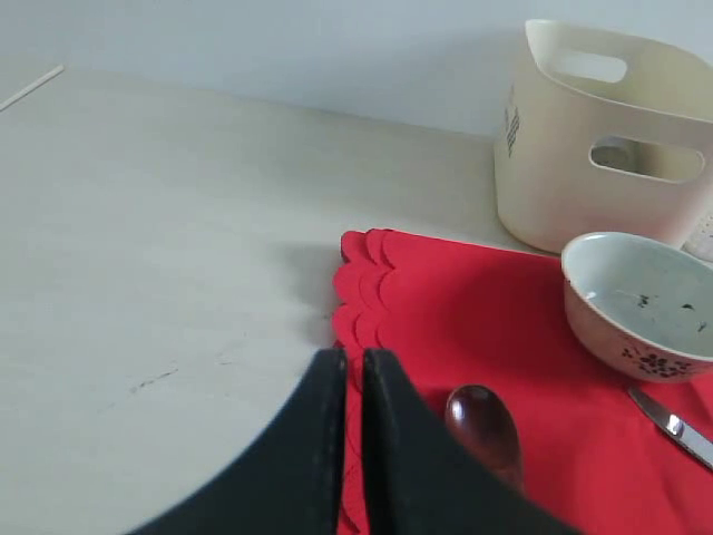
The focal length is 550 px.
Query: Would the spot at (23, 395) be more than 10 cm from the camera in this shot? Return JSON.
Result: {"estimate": true}
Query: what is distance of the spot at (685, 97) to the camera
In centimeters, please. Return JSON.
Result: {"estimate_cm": 54.5}
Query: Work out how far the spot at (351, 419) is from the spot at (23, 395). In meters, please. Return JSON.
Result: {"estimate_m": 0.178}
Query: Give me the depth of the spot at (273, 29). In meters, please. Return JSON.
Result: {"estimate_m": 0.618}
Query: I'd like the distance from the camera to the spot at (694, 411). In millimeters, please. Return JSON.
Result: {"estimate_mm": 352}
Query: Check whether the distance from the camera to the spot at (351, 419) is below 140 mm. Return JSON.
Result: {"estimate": false}
